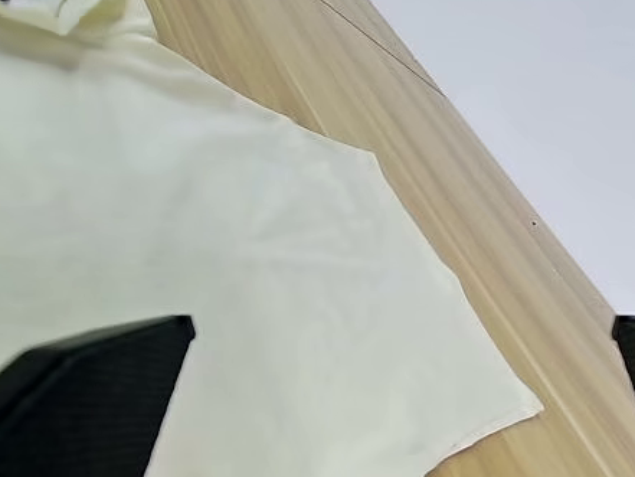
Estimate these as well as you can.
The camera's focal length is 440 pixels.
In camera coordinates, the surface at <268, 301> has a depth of 9.7 inches.
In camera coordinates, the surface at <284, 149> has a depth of 14.0 inches.
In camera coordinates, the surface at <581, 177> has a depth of 23.4 inches.
